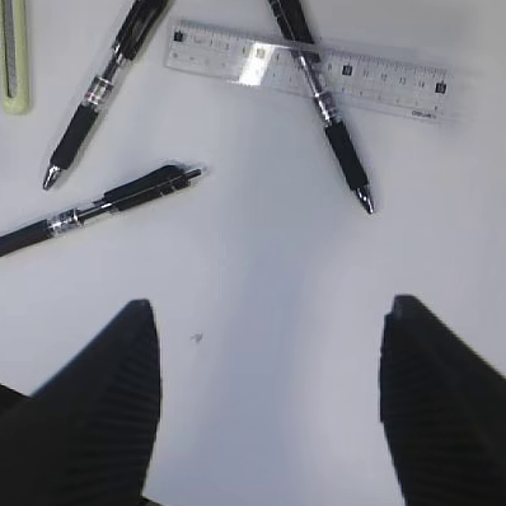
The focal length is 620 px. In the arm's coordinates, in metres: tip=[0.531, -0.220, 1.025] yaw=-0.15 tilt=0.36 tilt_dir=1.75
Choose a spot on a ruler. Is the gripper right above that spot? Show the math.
Ruler: at (393, 87)
Going straight down, the gripper lands at: (308, 193)
Offset right in the picture: about 0.046 m
Offset up in the picture: about 0.058 m
Picture right, in the arm's axes = (cos(yaw), sin(yaw)) = (cos(-0.15), sin(-0.15)) = (0.989, -0.149)
Picture up, in the arm's axes = (-sin(yaw), cos(yaw)) = (0.149, 0.989)
Move = offset right * picture right + offset up * picture up = 0.046 * (0.989, -0.149) + 0.058 * (0.149, 0.989) = (0.054, 0.051) m
Goal = tip + move = (0.531, -0.220) + (0.054, 0.051) = (0.585, -0.169) m
Distance to move = sqrt(0.054^2 + 0.051^2) = 0.074 m
Lined up (within 0.02 m)? 0.074 >= 0.02, so no
